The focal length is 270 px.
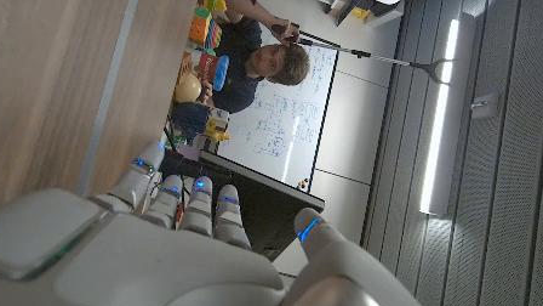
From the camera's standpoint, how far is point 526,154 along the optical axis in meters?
1.438

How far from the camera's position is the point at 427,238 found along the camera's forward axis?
192.1 centimetres

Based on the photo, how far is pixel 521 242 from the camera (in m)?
1.350

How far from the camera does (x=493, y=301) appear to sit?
1.400m

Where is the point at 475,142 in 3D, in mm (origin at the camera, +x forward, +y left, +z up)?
(1749, -1269, 54)

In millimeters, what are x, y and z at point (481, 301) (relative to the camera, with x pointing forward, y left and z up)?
(1453, -1120, -737)

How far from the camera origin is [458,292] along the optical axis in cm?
159.0

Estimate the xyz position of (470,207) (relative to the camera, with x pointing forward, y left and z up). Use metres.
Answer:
(1.665, -1.196, -0.305)

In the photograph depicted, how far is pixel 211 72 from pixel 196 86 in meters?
0.083

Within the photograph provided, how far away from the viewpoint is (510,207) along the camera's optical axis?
1.445 metres

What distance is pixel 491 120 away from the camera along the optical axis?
168.1 cm

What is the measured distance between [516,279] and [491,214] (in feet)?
1.069

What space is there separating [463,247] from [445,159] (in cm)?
53.7

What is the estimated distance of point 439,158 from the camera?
188.2 centimetres

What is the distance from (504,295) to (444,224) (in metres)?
0.508

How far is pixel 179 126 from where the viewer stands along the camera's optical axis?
33.67 inches
